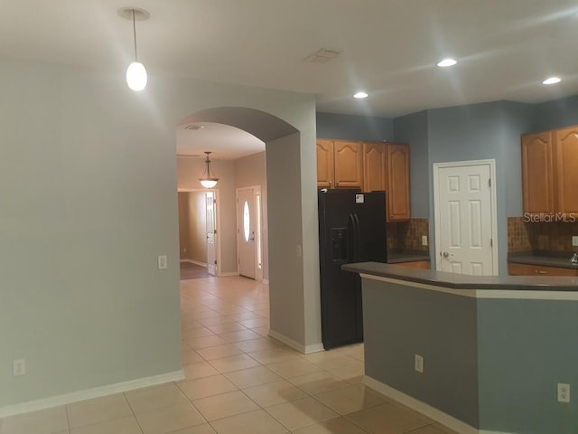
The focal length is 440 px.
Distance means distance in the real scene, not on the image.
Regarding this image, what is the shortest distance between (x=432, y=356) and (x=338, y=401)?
855mm

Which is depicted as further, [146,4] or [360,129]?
[360,129]

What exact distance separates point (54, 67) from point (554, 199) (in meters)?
5.26

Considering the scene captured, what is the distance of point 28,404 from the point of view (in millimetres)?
3395

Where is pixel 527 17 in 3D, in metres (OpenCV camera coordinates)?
(1.59, -1.33, 2.93)

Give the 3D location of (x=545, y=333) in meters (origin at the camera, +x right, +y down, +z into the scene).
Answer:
(1.56, 0.71, 2.68)

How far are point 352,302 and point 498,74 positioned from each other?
8.93ft

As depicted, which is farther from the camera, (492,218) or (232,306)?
(232,306)

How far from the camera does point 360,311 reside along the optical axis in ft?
16.0

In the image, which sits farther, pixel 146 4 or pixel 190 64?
pixel 190 64

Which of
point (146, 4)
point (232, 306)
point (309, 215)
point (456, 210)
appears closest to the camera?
point (146, 4)

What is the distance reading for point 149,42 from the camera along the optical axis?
3.15 meters

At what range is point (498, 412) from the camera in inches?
109

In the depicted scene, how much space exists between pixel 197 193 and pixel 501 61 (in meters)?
10.00

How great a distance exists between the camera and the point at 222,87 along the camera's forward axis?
418 centimetres

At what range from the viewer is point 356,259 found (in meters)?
4.85

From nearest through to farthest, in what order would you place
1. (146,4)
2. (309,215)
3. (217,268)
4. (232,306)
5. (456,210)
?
1. (146,4)
2. (309,215)
3. (456,210)
4. (232,306)
5. (217,268)

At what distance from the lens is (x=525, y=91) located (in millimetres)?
4863

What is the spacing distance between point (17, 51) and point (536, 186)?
5419 millimetres

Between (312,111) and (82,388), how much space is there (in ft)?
11.1

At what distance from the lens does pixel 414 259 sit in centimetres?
549

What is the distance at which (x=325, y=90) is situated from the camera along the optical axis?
4.57m

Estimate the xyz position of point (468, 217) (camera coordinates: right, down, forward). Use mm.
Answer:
(2215, 6, 5430)
